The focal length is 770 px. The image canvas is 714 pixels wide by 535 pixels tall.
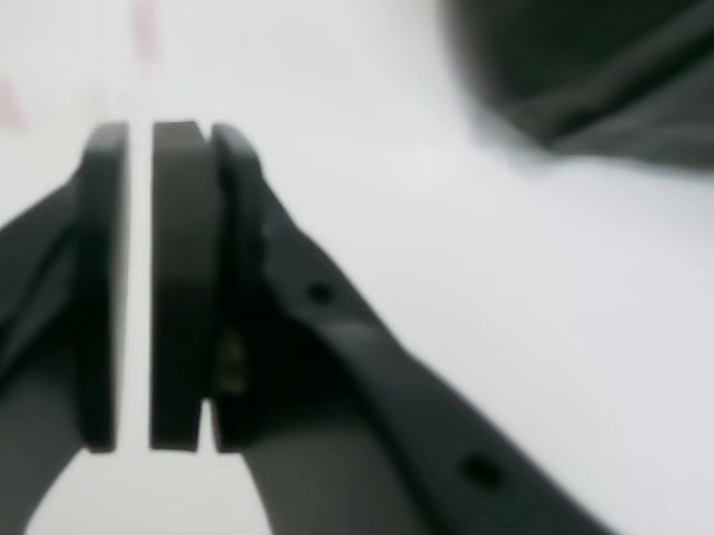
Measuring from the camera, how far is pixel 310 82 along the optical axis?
29.6cm

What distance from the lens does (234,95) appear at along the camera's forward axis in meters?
0.294

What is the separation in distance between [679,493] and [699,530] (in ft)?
0.043

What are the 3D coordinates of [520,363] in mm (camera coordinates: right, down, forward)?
(54, 33, 297)

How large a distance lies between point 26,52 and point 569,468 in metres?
0.257

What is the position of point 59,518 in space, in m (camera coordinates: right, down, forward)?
(-0.114, 0.098, 0.284)

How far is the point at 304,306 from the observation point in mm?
86

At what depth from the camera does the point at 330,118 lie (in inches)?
11.65

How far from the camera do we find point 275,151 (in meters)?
0.294

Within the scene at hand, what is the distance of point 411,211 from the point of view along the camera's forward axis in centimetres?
29.7

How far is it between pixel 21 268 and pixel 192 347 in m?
0.023

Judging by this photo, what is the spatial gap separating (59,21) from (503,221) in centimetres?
18.9

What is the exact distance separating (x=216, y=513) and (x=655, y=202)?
0.632 feet

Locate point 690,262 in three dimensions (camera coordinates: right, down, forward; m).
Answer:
(0.110, -0.003, 0.301)

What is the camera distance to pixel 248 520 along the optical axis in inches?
11.37

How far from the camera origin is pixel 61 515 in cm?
28.4

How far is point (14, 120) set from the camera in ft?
0.941
